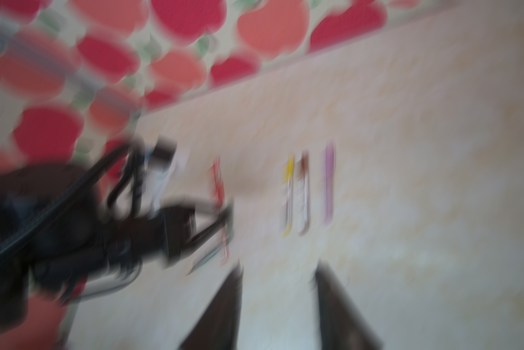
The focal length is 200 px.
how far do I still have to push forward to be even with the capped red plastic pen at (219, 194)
Around 208 mm.

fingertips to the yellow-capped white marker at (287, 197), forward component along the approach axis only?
Around 265 mm.

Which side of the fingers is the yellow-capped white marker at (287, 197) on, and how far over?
26 mm to the right.

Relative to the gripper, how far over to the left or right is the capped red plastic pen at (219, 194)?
92 mm to the left.

